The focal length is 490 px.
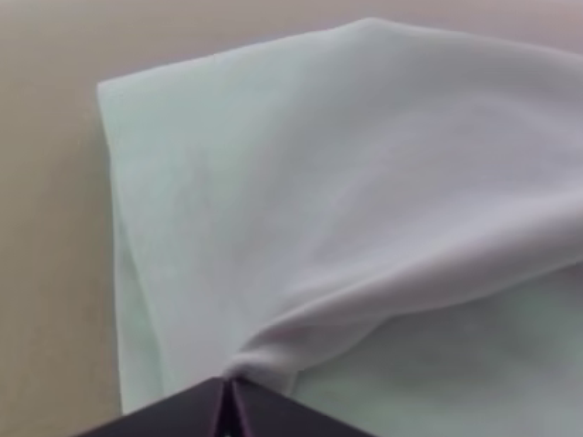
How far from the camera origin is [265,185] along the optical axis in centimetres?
15.8

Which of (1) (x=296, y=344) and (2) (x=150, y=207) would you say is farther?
(2) (x=150, y=207)

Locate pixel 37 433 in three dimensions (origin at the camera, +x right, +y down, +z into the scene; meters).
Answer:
(-0.069, 0.059, 0.112)

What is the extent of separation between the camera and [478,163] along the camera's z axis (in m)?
0.173

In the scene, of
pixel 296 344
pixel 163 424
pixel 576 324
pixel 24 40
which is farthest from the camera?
pixel 24 40

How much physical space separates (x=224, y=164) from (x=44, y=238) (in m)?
0.068

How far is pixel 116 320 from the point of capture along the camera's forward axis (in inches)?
5.41

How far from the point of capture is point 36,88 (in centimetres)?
20.6

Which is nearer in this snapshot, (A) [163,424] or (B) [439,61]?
(A) [163,424]

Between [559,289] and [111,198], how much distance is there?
16.3 cm

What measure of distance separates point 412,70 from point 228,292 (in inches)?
4.83

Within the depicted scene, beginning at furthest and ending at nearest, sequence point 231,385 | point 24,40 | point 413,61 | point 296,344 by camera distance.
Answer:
point 24,40 → point 413,61 → point 296,344 → point 231,385

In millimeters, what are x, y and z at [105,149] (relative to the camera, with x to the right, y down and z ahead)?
(-72, -28, 182)

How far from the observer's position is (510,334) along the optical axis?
14.5 cm

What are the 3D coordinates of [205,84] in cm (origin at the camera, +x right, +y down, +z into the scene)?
(-3.3, -5.4, 18.9)

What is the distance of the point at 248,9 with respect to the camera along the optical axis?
0.258 m

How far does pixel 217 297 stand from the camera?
135 millimetres

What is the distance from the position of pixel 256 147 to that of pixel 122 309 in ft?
0.232

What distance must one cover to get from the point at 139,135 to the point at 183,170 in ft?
0.104

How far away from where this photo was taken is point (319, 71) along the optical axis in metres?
0.188

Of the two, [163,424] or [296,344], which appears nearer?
[163,424]

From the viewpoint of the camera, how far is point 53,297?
139 millimetres
